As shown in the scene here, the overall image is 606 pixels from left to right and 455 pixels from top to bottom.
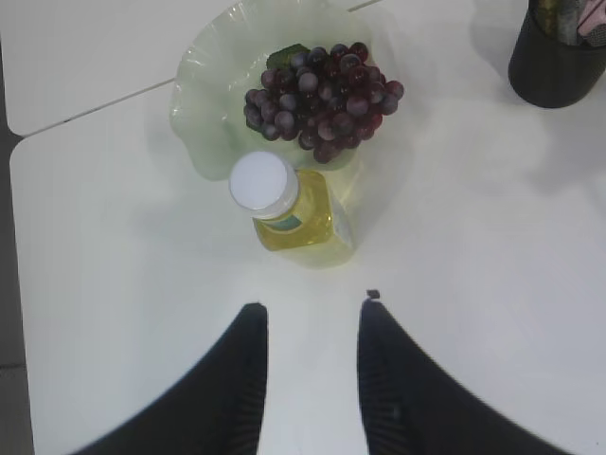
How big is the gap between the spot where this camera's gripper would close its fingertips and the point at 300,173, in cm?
23.6

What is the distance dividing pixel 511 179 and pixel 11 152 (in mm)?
605

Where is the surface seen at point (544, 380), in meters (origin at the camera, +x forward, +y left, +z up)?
(0.396, -0.203, -0.141)

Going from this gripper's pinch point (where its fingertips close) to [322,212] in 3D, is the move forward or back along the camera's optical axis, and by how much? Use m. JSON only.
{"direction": "forward", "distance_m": 0.222}

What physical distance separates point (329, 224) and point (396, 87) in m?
0.151

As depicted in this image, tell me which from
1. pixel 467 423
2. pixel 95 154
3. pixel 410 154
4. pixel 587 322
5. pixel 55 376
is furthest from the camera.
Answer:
pixel 95 154

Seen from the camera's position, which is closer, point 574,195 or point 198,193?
point 574,195

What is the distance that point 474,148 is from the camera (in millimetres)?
460

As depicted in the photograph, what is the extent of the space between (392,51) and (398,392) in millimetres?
482

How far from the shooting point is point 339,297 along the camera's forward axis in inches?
17.98

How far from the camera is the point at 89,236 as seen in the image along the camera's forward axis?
54.7 centimetres

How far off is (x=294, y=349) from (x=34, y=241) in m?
0.347

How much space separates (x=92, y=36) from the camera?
2.035ft

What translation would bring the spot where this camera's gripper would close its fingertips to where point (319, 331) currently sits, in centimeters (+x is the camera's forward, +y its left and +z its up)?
(33.4, -1.2, -8.0)

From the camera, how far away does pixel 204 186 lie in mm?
525

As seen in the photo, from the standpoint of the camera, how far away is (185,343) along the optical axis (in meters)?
0.485

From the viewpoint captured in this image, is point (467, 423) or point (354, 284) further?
point (354, 284)

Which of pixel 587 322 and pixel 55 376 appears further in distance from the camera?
pixel 55 376

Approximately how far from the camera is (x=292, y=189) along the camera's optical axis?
0.942 feet

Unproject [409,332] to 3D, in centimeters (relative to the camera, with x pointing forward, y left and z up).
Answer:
(43.2, -9.8, -11.0)

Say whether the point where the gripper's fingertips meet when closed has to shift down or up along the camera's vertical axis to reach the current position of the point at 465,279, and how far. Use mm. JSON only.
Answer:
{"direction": "down", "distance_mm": 26}

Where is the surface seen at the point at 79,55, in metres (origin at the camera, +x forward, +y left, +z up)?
(0.618, 0.296, 0.207)

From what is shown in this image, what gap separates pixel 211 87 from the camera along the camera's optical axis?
1.715 ft

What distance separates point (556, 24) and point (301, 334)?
0.355 meters

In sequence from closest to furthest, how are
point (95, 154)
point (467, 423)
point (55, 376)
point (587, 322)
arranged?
point (467, 423) → point (587, 322) → point (55, 376) → point (95, 154)

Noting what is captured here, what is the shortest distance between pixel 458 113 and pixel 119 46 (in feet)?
1.412

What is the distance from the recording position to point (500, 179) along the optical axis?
446mm
